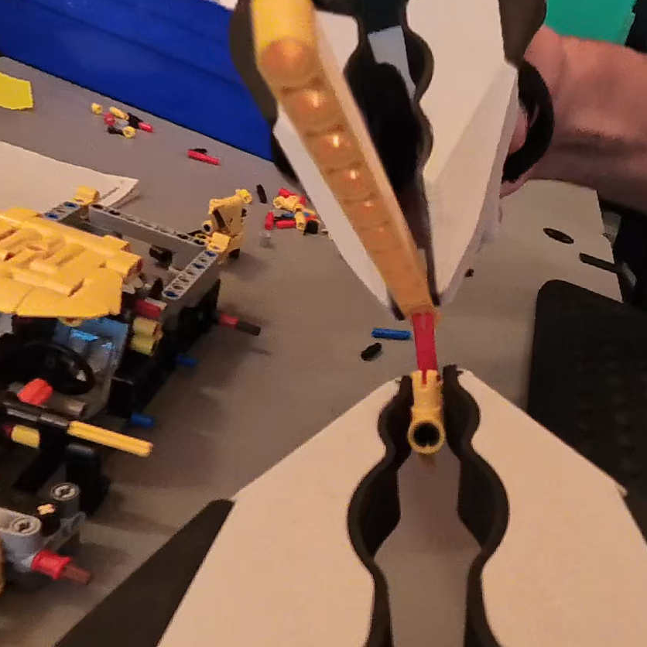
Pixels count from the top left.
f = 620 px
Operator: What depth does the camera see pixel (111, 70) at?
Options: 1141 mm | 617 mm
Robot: 617 mm
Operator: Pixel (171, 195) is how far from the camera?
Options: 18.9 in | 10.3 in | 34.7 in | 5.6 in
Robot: 18.9 in
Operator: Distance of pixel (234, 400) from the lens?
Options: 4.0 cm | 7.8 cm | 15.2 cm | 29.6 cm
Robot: 29.6 cm
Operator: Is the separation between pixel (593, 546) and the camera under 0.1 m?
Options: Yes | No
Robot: Yes
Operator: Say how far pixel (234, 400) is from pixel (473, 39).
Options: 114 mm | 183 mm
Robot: 183 mm
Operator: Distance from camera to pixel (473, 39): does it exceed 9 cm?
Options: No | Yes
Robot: Yes
